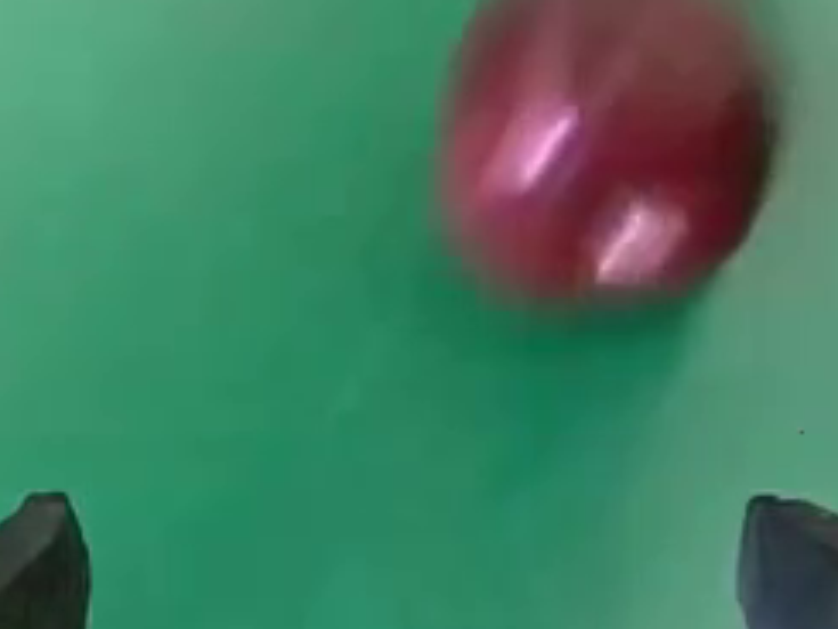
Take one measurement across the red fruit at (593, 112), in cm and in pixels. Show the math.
True size ~ 6.0 cm
Edges: (449, 112), (764, 112)
Size in the image = 764 - 449 = 315 px
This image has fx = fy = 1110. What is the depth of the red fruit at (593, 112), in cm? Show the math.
Distance from the camera = focal length * true size / size in the image = 1110 * 6.0 / 315 = 21.1 cm
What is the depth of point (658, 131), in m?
0.20
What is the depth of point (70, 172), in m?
0.26
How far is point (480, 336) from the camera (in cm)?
23.5
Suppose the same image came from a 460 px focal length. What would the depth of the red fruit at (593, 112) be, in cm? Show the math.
Distance from the camera = focal length * true size / size in the image = 460 * 6.0 / 315 = 8.8 cm
